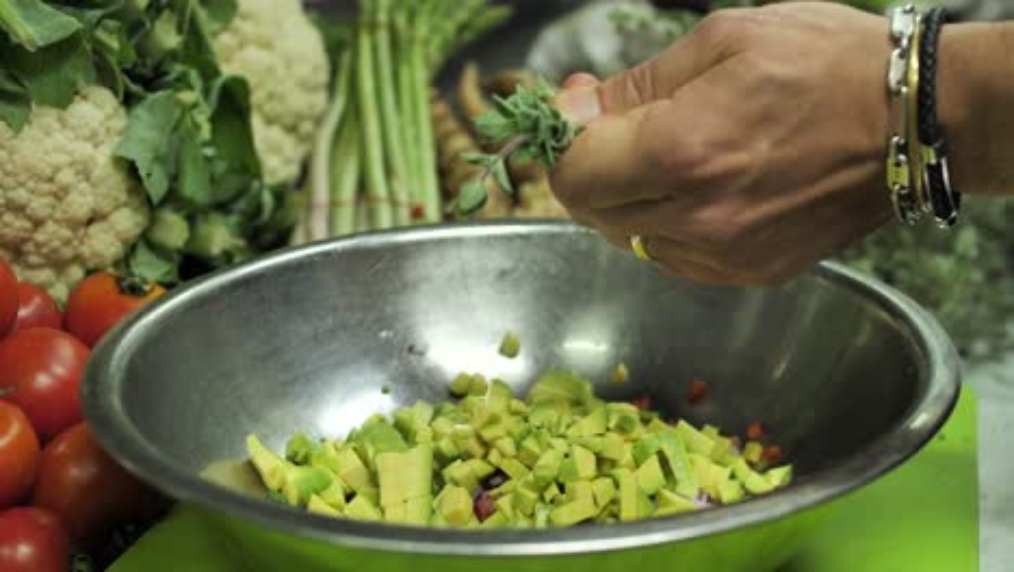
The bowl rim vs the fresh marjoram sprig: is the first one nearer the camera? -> yes
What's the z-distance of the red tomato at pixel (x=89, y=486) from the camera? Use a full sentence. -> The red tomato at pixel (x=89, y=486) sits 78.7 centimetres from the camera.
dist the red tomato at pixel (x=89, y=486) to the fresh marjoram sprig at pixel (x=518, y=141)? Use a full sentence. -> The distance separating the red tomato at pixel (x=89, y=486) and the fresh marjoram sprig at pixel (x=518, y=141) is roughly 20.2 centimetres.
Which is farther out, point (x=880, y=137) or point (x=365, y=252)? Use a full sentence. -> Of point (x=880, y=137) and point (x=365, y=252), the one farther from the camera is point (x=365, y=252).
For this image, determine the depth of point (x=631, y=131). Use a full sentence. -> Along the camera's viewing axis, point (x=631, y=131) is 73.2 centimetres out.
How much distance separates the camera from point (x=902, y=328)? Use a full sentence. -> The camera sees point (x=902, y=328) at a depth of 78.5 centimetres.
